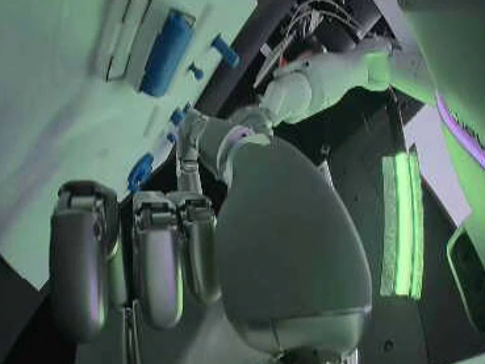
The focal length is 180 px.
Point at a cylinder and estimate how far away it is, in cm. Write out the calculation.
Pixel: (167, 53)
Edge pixels: (149, 95), (185, 14)
Size in pixels = √((185 − 149)² + (95 − 14)²) = 89 px
Physical size ≈ 6.3 cm
Distance = focal length × physical size / size in pixels = 180 × 6.3 / 89 = 12.7 cm
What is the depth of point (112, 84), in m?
0.129
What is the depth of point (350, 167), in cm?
247.4
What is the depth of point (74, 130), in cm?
11.6
